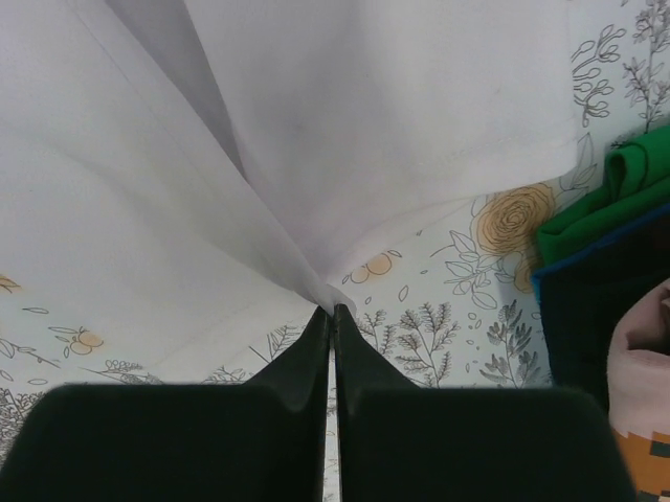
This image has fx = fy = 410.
1. Does this frame include the cloth? Answer yes or no.
yes
2. Estimate depth: the point at (332,244). Use inches. Number only.
6.7
3. What's the depth of the point at (499,352) in this frame, in inches? Number only.
9.6
